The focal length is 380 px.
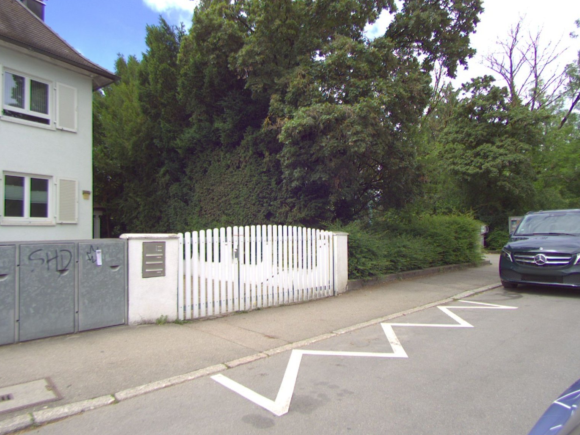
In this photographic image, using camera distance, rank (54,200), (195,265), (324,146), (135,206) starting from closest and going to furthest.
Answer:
1. (195,265)
2. (324,146)
3. (54,200)
4. (135,206)

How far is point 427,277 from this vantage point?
10.3 metres

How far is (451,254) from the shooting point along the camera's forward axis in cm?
1234

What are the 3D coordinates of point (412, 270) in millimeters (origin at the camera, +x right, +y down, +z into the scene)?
(3322, 1396, 10574)

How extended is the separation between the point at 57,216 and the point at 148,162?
5570 millimetres

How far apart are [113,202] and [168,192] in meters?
4.30

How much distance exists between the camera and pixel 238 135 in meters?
11.6

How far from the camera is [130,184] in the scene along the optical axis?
57.4ft

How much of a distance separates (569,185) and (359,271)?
24.5 m

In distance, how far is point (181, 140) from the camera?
13.2 meters

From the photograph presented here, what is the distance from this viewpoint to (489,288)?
29.5ft

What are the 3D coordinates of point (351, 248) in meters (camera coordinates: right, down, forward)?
(1.43, 0.70, 8.94)

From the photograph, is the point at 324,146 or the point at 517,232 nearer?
the point at 324,146

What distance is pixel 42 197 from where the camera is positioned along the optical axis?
11152 mm

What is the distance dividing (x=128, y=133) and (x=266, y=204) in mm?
8323

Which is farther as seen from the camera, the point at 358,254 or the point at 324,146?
the point at 358,254

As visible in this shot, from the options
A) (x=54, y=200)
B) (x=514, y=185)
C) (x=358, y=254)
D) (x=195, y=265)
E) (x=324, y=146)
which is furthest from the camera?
(x=514, y=185)

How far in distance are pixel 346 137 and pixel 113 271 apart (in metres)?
5.33

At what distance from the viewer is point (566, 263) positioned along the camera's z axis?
26.9ft

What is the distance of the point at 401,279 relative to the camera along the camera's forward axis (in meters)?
9.79

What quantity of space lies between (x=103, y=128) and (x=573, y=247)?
61.1ft

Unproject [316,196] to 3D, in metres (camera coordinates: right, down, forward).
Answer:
(0.71, -0.57, 10.58)

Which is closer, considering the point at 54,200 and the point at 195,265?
the point at 195,265
